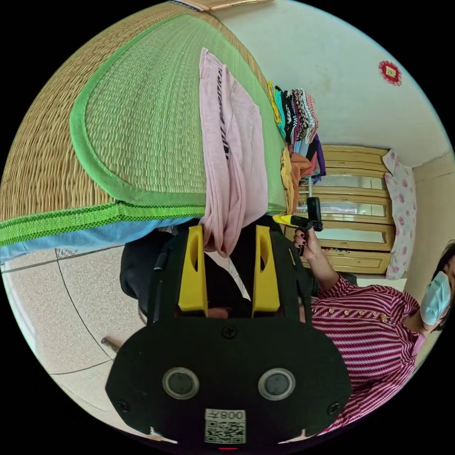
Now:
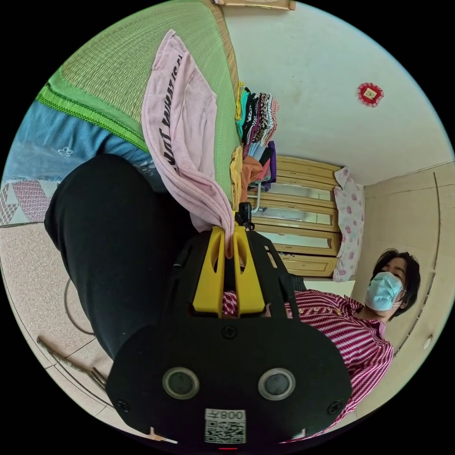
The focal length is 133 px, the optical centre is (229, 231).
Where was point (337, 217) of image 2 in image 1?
[390, 208]
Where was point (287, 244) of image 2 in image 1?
[342, 239]
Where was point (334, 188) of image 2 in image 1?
[384, 175]
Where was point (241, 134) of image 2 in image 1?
[284, 135]
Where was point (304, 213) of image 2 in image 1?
[358, 205]
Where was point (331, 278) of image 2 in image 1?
[384, 275]
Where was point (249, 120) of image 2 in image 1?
[289, 121]
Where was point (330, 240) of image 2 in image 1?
[385, 234]
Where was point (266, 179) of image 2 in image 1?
[316, 173]
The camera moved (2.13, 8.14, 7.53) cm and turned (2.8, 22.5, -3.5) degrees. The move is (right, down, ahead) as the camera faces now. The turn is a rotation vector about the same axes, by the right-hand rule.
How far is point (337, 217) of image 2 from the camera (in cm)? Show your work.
Same point in image 1: (390, 208)
Lens distortion: too large to triangulate
Depth by eye ≈ 166.2 cm
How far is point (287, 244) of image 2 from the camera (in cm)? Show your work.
Same point in image 1: (342, 239)
Lens distortion: too large to triangulate
Depth by eye ≈ 183.5 cm
